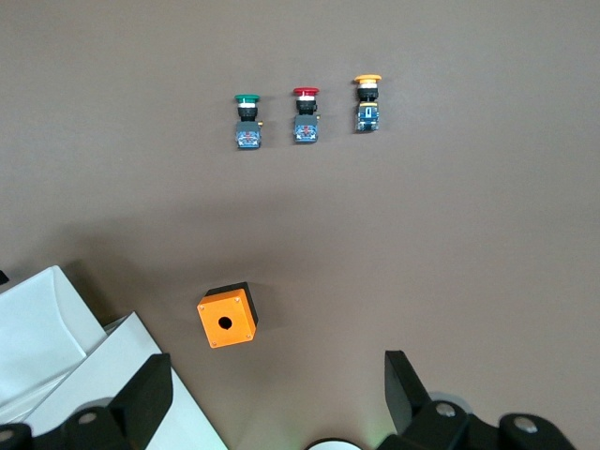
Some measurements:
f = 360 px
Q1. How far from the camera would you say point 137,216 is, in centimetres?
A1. Roughly 60.1 cm from the viewpoint.

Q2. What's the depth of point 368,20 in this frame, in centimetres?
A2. Roughly 52.0 cm.

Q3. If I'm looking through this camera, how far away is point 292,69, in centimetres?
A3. Roughly 54.0 cm from the viewpoint.

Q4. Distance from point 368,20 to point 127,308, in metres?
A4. That's roughly 0.614 m.

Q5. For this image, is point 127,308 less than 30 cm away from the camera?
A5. no

